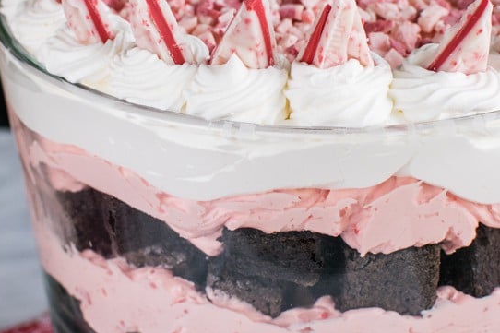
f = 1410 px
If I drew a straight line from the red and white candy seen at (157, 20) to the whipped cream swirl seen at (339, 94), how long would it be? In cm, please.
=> 6.6 cm
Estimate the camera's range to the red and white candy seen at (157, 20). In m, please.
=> 0.459 m
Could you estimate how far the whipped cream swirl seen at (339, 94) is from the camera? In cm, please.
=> 43.7 cm
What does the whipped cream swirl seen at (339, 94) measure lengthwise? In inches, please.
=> 1.2 in
